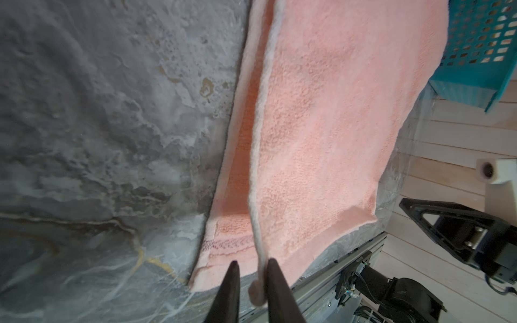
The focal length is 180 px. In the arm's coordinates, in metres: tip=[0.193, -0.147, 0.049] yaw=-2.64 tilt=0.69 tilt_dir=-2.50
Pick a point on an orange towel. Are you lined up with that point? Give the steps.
Orange towel: at (343, 61)
Where the gripper would land, going straight down: (251, 271)
Offset right in the image ≈ 0.105 m
Offset up in the image ≈ 0.101 m
Image right, in the arm's axes = (cos(yaw), sin(yaw)) = (cos(-2.64), sin(-2.64)) = (-0.877, -0.481)
Image up, in the arm's axes = (-sin(yaw), cos(yaw)) = (0.481, -0.877)
Move = offset right × image right + offset up × image up = 0.105 × (-0.877, -0.481) + 0.101 × (0.481, -0.877) = (-0.044, -0.139) m
Goal = tip + move = (0.193, -0.147) + (-0.044, -0.139) = (0.149, -0.286) m
Length of the move = √((-0.044)² + (-0.139)²) = 0.146 m
Lined up (within 0.02 m)? 0.146 ≥ 0.02, so no
